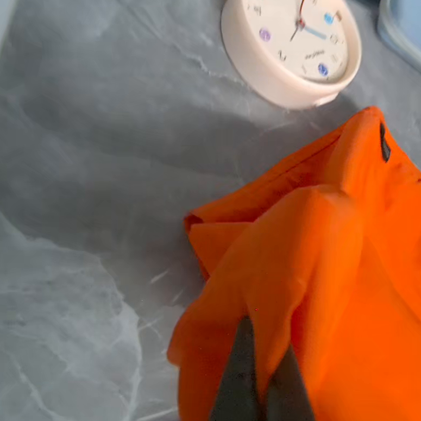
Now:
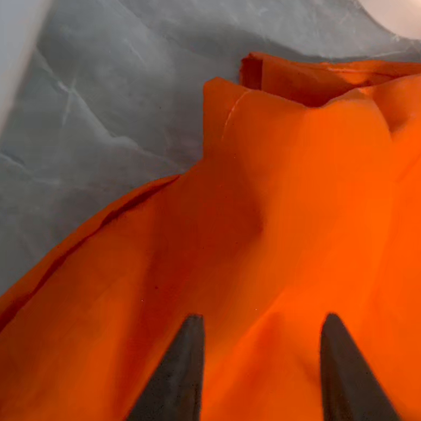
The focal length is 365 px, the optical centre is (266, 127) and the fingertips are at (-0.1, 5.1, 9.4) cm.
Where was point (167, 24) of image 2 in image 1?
[77, 132]
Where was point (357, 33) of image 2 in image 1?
[251, 113]
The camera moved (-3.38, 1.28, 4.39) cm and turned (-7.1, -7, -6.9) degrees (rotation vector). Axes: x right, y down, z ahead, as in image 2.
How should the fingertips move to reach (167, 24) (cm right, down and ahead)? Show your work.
In image 1: (77, 132)
Lens distortion: small, but non-square pixels can throw off triangulation
Depth by eye ≈ 18.7 cm
Right of the camera ≈ -5.1 cm
Down from the camera ≈ -5.0 cm
From the fingertips = (right, down, depth) − fingertips = (-5.1, -5.0, 18.7) − (-0.1, 5.1, 9.4) = (-5.0, -10.1, 9.3) cm
Between the fingers? no
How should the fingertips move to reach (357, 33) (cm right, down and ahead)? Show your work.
In image 1: (251, 113)
Lens distortion: small
Corrected for the turn = (251, 113) rotated by (7.1, 7, 6.9) degrees = (300, 68)
Disparity in x = 300 − 357 = -57 px
Pixels from centre = 300 − 266 = 34 px
Depth = (focal length × move right − pixels from centre × move ahead) ÷ disparity = (365 × (-3.38) − 34 × 4.39) ÷ (-57) = (-1233.7 − 149.26) ÷ (-57) = -1382.96 ÷ (-57) = 24.3 cm
Right of the camera ≈ 6.0 cm
Down from the camera ≈ -5.8 cm
From the fingertips = (right, down, depth) − fingertips = (6.0, -5.8, 24.3) − (-0.1, 5.1, 9.4) = (6.1, -10.9, 14.9) cm
Between the fingers? no
